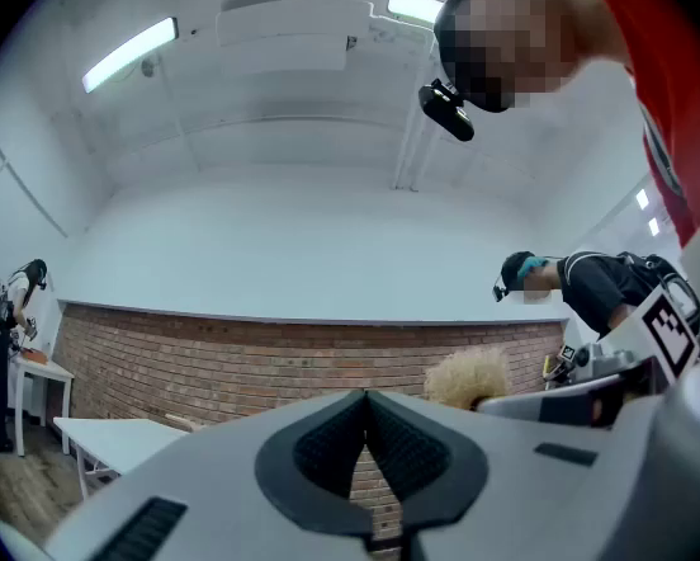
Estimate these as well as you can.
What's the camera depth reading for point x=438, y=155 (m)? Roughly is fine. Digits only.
1.8
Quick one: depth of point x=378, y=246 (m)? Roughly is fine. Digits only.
1.4
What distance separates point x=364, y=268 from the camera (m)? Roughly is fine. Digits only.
1.3
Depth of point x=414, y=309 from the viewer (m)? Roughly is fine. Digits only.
1.1
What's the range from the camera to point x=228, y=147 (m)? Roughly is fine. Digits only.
1.7
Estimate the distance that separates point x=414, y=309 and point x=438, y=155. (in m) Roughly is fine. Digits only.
1.8
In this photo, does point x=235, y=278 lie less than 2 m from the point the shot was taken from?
yes
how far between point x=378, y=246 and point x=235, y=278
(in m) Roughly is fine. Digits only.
1.0
